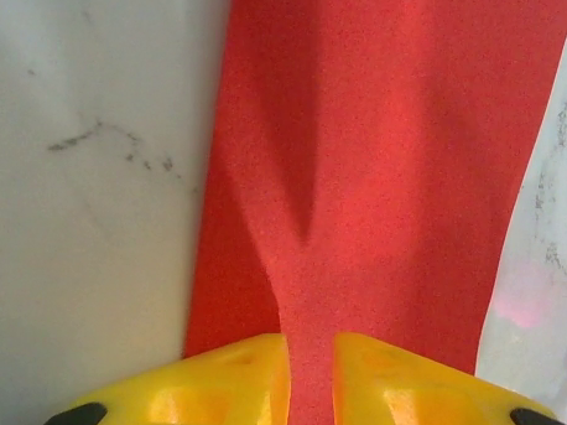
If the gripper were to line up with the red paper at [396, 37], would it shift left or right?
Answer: right
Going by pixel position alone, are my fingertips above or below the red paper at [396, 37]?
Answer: below
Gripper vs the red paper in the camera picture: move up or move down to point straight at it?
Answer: up
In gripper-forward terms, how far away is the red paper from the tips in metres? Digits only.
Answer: 0.017
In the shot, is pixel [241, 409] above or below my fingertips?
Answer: below
